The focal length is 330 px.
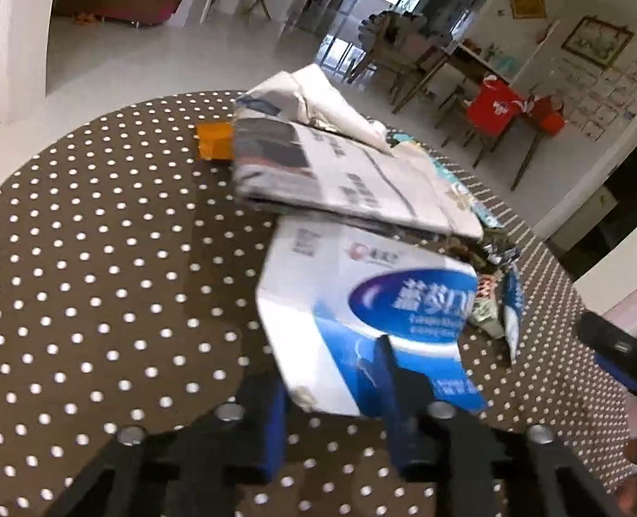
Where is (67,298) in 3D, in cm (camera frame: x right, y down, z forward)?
(-10.7, 1.6, 11.2)

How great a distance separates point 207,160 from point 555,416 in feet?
1.000

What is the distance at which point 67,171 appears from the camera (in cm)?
14.6

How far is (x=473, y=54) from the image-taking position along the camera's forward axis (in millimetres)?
3368

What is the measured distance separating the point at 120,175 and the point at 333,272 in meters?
0.134

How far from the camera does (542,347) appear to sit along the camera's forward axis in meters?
0.226

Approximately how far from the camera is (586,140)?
2129mm

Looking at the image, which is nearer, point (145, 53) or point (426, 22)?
point (145, 53)

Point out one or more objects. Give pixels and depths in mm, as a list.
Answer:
- blue-white box [368, 315]: 125 mm

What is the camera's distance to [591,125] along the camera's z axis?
2.080 meters

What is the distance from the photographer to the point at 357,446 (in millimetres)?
126

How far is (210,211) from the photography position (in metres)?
0.171

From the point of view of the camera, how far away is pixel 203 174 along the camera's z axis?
18.5 centimetres

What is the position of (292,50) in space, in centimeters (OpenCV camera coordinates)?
(-27.7, -203.0, 280.7)

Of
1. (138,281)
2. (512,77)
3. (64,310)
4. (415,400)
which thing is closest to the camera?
(415,400)

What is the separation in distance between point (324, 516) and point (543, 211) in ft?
10.434

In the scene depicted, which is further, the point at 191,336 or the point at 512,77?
the point at 512,77

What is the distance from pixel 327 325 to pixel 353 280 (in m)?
0.020
